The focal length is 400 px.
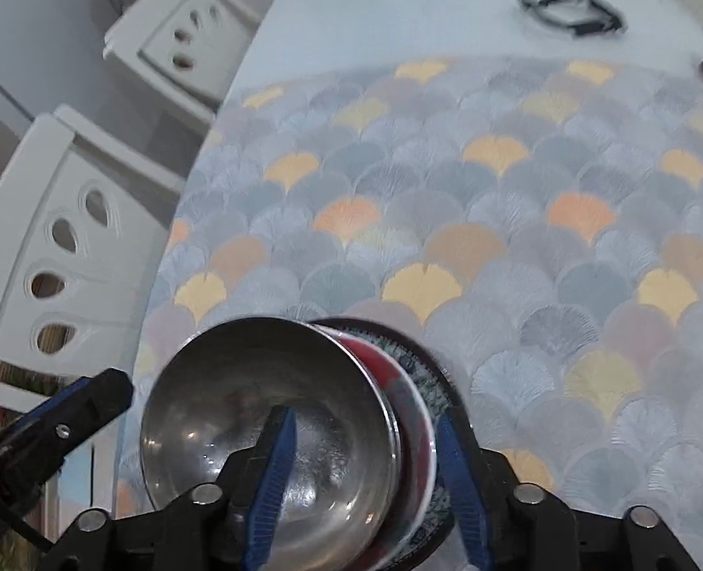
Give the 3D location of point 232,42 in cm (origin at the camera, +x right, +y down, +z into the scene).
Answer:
(-23.5, -48.4, 65.7)

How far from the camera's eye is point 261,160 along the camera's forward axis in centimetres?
39.3

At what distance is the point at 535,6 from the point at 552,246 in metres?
0.398

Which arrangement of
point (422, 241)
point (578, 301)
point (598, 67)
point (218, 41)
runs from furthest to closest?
point (218, 41)
point (598, 67)
point (422, 241)
point (578, 301)

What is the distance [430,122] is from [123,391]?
0.337 meters

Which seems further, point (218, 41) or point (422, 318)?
point (218, 41)

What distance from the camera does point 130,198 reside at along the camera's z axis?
47.3 centimetres

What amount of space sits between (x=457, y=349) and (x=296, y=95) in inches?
13.46

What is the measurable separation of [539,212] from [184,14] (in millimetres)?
682

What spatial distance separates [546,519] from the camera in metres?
0.062

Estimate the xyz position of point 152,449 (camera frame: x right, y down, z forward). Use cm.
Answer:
(-9.4, 7.4, 15.7)

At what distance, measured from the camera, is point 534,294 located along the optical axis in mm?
261

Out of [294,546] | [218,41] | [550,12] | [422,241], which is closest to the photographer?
[294,546]

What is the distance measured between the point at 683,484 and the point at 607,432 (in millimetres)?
76

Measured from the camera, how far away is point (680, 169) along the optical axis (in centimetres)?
26.5

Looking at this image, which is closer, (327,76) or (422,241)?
(422,241)

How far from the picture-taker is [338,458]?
0.496 ft

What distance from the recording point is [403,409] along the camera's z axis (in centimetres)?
16.2

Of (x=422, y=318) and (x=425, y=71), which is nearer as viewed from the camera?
(x=422, y=318)

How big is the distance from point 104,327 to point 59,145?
23.8 centimetres

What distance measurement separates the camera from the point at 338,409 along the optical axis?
15.6cm

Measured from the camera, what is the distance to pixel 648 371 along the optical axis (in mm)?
214

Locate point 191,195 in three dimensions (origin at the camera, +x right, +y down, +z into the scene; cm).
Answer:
(-17.0, -9.8, 39.5)
